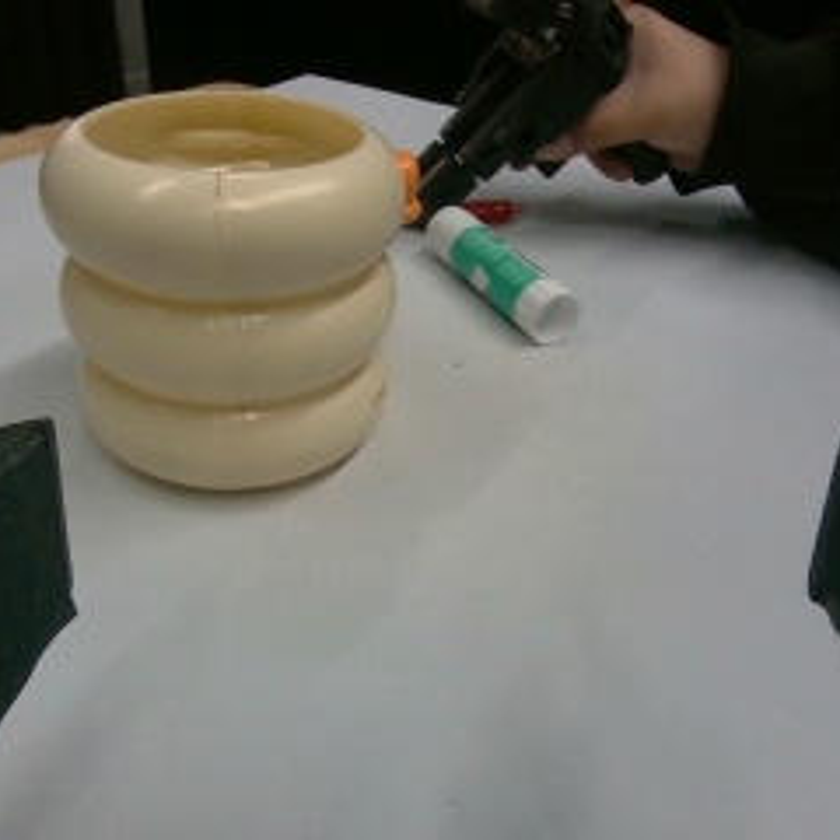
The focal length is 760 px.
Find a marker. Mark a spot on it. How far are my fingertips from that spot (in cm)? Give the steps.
Where the fingertips would meet: pixel (432, 471), depth ≈ 11.4 cm
Marker: pixel (533, 302), depth ≈ 31.7 cm
Forward = object depth − fingertip depth = 31.7 − 11.4 = 20.3 cm
Right of the fingertips ≈ 6.0 cm
Down from the fingertips ≈ -5.7 cm
Distance = √(forward² + right² + down²) = √(20.3² + 6.0² + (-5.7)²) = 21.9 cm
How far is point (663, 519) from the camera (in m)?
0.244
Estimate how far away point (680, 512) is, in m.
0.248
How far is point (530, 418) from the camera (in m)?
0.285
